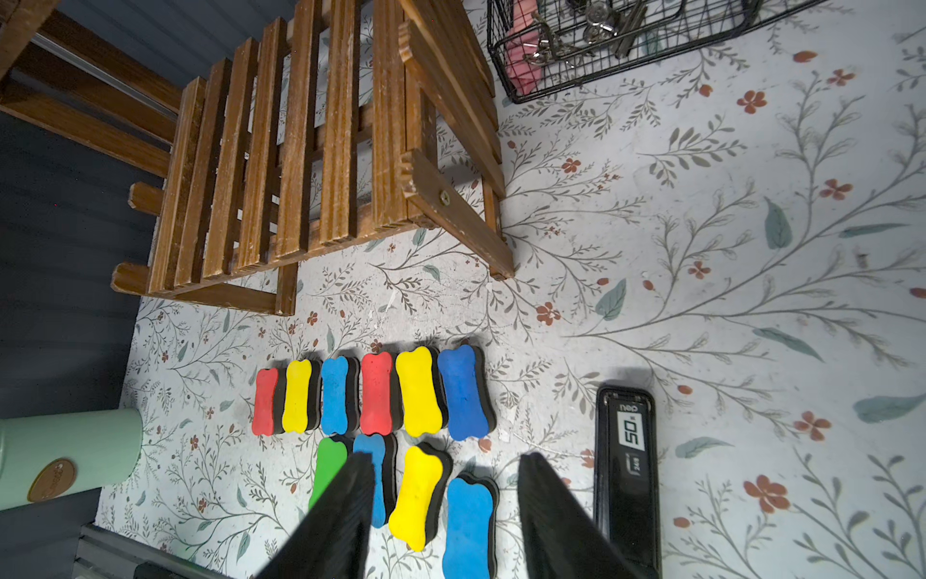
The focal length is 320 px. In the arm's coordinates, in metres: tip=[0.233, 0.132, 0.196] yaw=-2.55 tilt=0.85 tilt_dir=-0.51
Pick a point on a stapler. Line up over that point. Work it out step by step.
Stapler: at (627, 476)
Spot straight below the gripper: (558, 415)
Error right in the picture: about 0.045 m
Error up in the picture: about -0.027 m
Picture right, in the arm's axes = (cos(yaw), sin(yaw)) = (cos(-2.55), sin(-2.55)) = (-0.830, -0.558)
Picture up, in the arm's axes = (-sin(yaw), cos(yaw)) = (0.558, -0.830)
Move = error right * picture right + error up * picture up = 0.045 * (-0.830, -0.558) + (-0.027) * (0.558, -0.830) = (-0.052, -0.003) m
New position = tip + move = (0.233, 0.132) + (-0.052, -0.003) = (0.181, 0.129) m
Length of the move = sqrt((-0.052)^2 + (-0.003)^2) = 0.052 m
Lined up before moving (within 0.02 m)? 0.052 >= 0.02, so no
